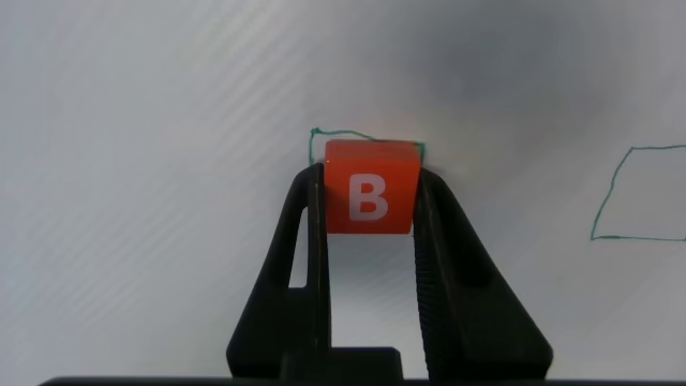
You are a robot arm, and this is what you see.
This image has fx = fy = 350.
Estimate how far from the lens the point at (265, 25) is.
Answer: 10.3 centimeters
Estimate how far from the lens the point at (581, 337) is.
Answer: 16.1 centimeters
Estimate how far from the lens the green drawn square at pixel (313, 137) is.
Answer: 12.0 centimeters
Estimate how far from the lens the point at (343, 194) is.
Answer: 11.1 centimeters
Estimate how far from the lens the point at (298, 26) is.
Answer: 10.3 centimeters
